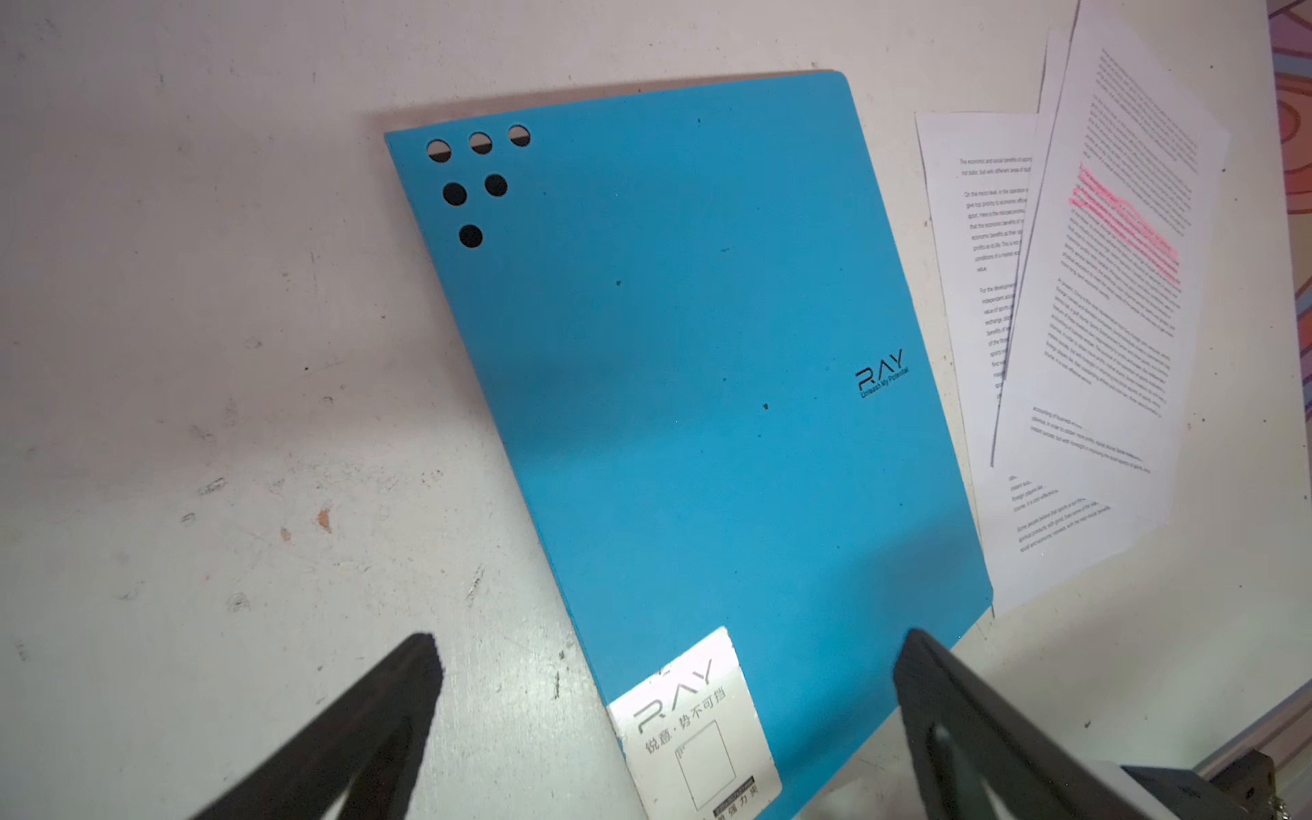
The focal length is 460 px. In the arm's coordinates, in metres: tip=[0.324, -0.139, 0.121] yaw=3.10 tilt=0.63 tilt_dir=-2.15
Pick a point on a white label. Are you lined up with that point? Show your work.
White label: at (685, 719)
Spot straight below the gripper: (571, 558)
Gap right in the image ≈ 0.049 m
Gap up in the image ≈ -0.068 m
Image right, in the arm's axes = (cos(yaw), sin(yaw)) = (cos(3.10), sin(3.10)) = (-0.999, 0.042)
Image up, in the arm's axes = (-sin(yaw), cos(yaw)) = (-0.042, -0.999)
Move = gap right * image right + gap up * image up = 0.049 * (-0.999, 0.042) + (-0.068) * (-0.042, -0.999) = (-0.046, 0.070) m
Goal = tip + move = (0.324, -0.139) + (-0.046, 0.070) = (0.278, -0.069) m
Distance to move = sqrt((-0.046)^2 + 0.070^2) = 0.084 m
Lined up (within 0.02 m)? 0.084 >= 0.02, so no
